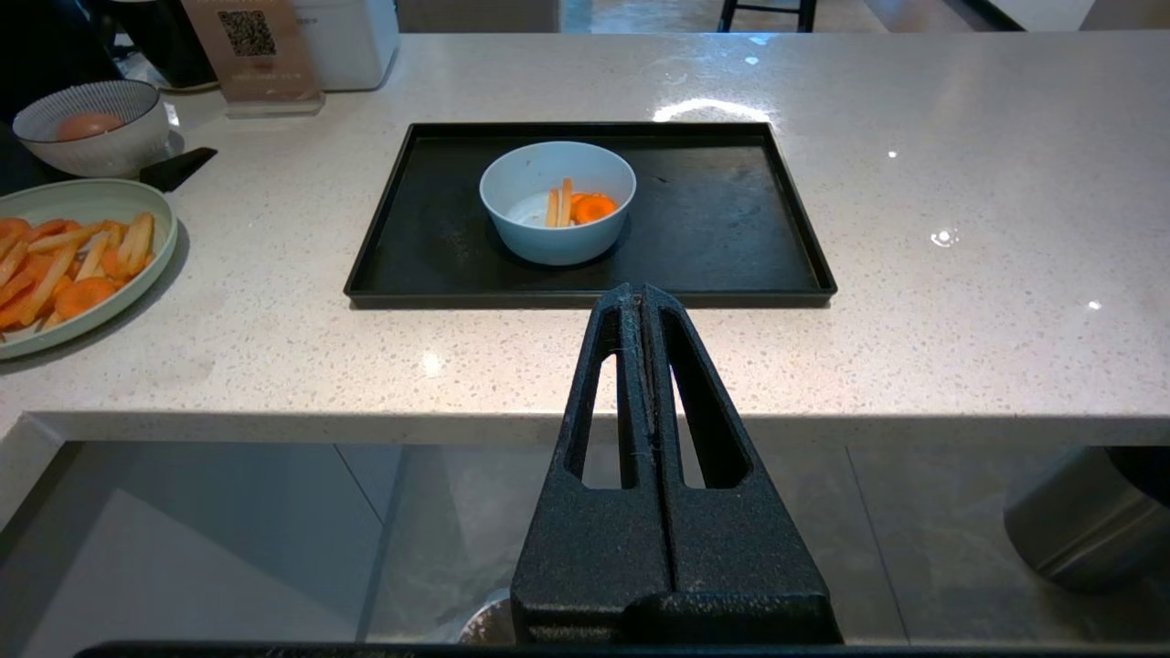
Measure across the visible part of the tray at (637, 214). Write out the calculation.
True size ≈ 36.1 cm
Opposite edges: (374, 216), (805, 214)
Size in the image = √((805 − 374)² + (216 − 214)²) = 431 px
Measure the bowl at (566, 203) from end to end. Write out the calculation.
True size ≈ 11.6 cm
Opposite edges: (483, 203), (629, 203)
Size in the image = 629 − 483 = 146 px
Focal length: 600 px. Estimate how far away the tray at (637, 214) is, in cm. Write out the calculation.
Depth = focal length × true size ÷ size in the image = 600 × 36.1 ÷ 431 = 50.3 cm
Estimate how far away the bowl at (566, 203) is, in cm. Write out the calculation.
Depth = focal length × true size ÷ size in the image = 600 × 11.6 ÷ 146 = 47.7 cm
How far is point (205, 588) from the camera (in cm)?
57.5
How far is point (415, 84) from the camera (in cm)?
68.1
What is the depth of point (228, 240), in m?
0.496
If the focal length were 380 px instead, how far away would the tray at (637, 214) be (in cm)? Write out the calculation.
Depth = focal length × true size ÷ size in the image = 380 × 36.1 ÷ 431 = 31.8 cm
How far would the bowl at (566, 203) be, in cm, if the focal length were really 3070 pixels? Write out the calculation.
Depth = focal length × true size ÷ size in the image = 3070 × 11.6 ÷ 146 = 243.9 cm
